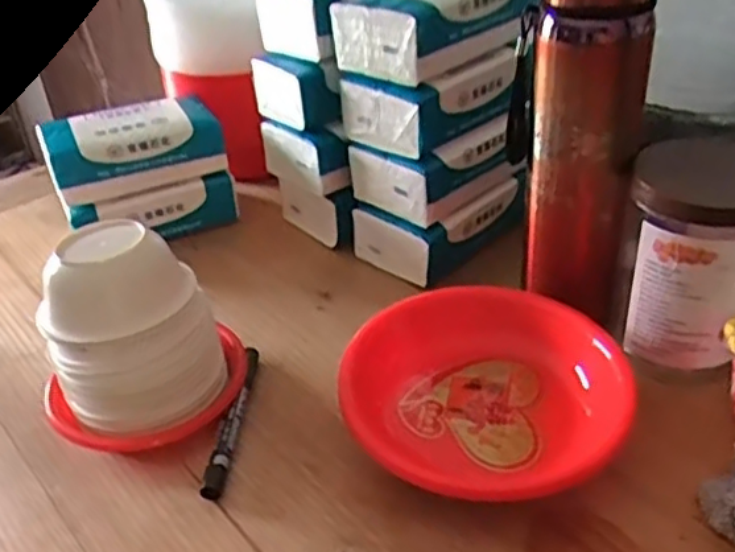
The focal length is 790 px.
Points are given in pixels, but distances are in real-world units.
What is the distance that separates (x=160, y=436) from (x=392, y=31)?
0.34 metres

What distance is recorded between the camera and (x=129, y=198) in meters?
0.75

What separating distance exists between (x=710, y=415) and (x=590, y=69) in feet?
0.82

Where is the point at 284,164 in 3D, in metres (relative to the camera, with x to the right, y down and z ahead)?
(-0.077, -0.104, 0.732)

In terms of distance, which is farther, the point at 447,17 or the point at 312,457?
the point at 447,17

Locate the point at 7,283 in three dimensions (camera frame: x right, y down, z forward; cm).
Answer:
(-33.3, 0.7, 72.9)

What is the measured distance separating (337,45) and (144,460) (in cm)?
35.1

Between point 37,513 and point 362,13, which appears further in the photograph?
point 362,13

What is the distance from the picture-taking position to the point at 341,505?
0.50 m

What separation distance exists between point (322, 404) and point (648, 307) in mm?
241

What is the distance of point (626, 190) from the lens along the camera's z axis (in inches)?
21.98

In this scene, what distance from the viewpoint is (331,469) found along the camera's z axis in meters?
0.53

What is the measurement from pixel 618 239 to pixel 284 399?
0.897ft

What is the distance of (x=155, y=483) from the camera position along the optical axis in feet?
1.73

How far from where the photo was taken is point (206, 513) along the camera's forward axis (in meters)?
0.51

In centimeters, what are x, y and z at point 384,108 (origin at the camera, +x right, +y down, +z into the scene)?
(1.4, -13.2, 62.3)

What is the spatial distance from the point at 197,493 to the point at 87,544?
7.2 cm

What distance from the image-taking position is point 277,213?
0.78 meters

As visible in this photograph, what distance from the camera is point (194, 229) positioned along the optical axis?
0.77 m

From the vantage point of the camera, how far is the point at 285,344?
633mm
